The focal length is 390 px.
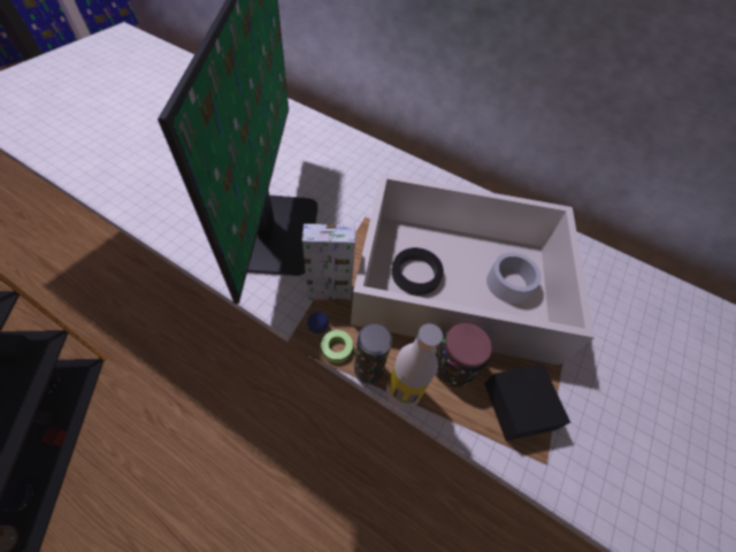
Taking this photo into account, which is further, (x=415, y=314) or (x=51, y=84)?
(x=51, y=84)

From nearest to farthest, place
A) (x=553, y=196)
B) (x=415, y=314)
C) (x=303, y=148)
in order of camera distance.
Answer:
(x=415, y=314) < (x=553, y=196) < (x=303, y=148)

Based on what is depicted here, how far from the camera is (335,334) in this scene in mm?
709

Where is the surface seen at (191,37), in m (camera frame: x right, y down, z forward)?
(-0.585, -0.790, 1.283)

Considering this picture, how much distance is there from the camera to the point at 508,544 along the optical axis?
133.9cm

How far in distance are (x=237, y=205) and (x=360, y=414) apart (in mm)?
1200

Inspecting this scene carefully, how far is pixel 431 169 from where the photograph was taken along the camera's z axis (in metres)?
1.018

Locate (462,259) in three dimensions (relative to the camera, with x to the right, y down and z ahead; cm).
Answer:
(20.8, -3.7, 85.0)

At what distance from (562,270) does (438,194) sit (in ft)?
0.946

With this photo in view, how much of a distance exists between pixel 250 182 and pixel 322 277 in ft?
0.674

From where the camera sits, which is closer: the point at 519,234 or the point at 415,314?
the point at 415,314

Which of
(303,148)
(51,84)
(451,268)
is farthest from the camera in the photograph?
(51,84)

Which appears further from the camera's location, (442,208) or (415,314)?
(442,208)

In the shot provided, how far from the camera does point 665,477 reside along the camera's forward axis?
0.631 meters

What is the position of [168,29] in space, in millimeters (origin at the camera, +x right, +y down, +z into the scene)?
(-679, -839, 1318)

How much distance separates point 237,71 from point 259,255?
0.377m

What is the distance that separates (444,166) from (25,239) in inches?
81.19

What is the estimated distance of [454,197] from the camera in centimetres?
81.4

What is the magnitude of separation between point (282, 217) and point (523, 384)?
59.4 centimetres

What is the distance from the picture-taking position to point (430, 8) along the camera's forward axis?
0.821m

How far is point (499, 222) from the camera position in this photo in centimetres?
85.0

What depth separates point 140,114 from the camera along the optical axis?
105.7 centimetres

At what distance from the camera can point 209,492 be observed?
4.458 feet
